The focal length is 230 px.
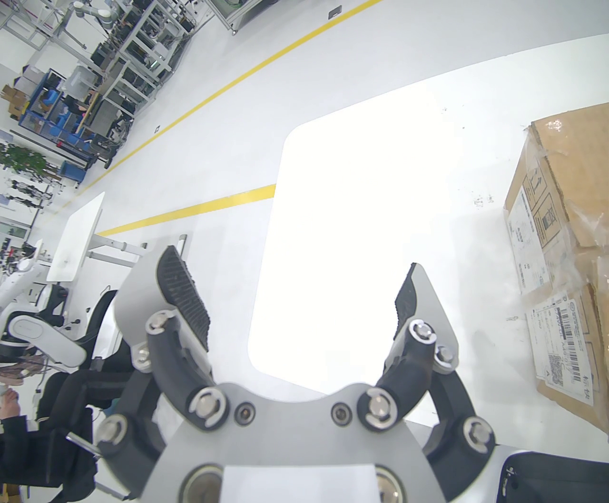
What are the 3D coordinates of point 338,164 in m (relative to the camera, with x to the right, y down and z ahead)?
(0.090, -0.191, 0.484)

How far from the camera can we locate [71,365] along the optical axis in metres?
1.170

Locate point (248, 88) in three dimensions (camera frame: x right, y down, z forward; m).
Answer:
(-0.435, -1.492, 2.000)

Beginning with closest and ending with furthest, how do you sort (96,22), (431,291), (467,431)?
(467,431) → (431,291) → (96,22)

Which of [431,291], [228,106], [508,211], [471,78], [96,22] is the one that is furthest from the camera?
[96,22]

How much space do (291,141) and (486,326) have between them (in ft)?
1.826

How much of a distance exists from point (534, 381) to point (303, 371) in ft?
1.028

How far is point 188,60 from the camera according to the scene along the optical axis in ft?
10.720

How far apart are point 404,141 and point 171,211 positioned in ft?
7.137

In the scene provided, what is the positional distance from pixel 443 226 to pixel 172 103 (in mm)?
3892

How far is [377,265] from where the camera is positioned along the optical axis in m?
0.382

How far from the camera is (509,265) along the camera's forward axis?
0.286 m

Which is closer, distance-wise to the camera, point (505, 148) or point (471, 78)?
point (505, 148)

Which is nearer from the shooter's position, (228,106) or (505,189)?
(505,189)

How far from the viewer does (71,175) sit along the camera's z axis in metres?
4.503

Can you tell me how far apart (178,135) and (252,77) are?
3.663 ft

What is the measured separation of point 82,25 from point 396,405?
6134 millimetres

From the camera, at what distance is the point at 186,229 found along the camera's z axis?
1.862 m

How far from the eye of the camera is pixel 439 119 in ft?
1.284

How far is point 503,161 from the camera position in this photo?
1.048 feet

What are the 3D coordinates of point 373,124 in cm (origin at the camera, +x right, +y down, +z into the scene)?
(16.0, -27.0, 46.4)

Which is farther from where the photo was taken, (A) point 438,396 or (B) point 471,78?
(B) point 471,78

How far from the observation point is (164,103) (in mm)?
3229
